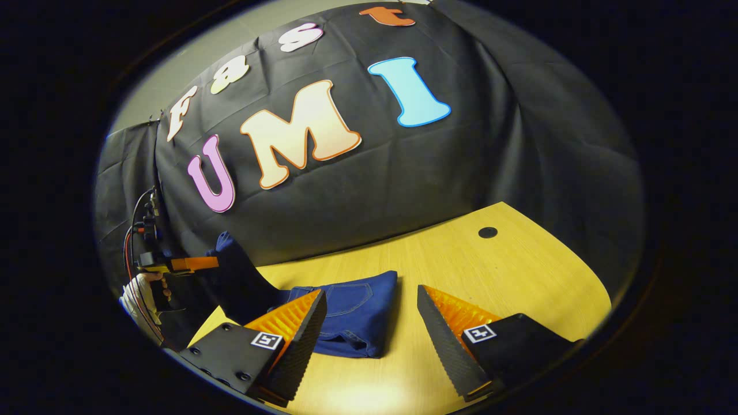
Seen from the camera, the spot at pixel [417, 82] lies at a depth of 0.415 m.
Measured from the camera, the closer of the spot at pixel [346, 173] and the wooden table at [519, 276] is the wooden table at [519, 276].
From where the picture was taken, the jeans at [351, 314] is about 0.298 m away.
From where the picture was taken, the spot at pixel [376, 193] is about 0.556 m away.
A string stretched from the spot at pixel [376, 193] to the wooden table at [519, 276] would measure 0.459 m.
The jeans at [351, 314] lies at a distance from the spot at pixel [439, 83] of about 0.727 m.
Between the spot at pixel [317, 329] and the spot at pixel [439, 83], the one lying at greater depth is the spot at pixel [439, 83].
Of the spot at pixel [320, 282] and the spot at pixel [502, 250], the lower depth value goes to the spot at pixel [502, 250].
